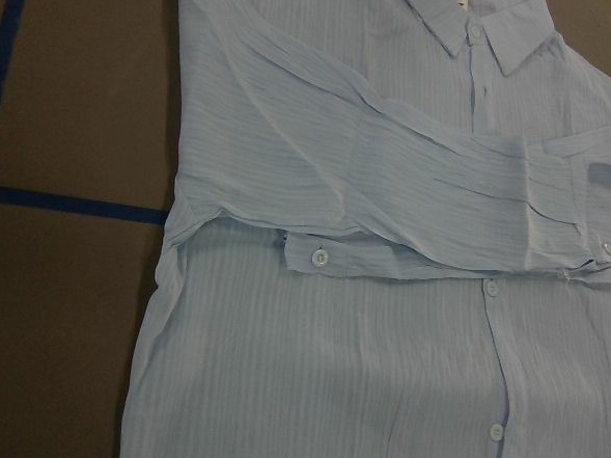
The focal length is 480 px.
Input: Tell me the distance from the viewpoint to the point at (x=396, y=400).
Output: Roughly 33.5 centimeters.
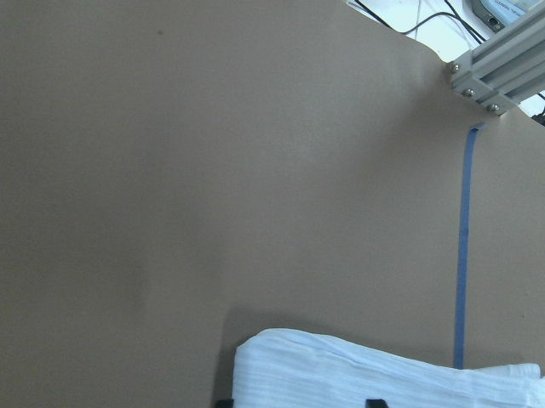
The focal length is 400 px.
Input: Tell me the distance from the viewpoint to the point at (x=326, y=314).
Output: Roughly 26.2 centimeters.
